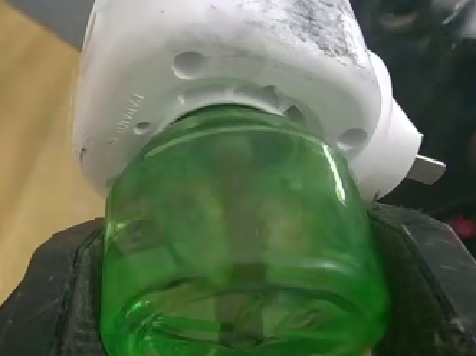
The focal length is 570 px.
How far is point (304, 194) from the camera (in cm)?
7.8
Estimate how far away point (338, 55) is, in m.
0.091
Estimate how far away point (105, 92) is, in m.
0.093
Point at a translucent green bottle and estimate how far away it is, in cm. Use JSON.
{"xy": [242, 274], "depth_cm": 7.1}
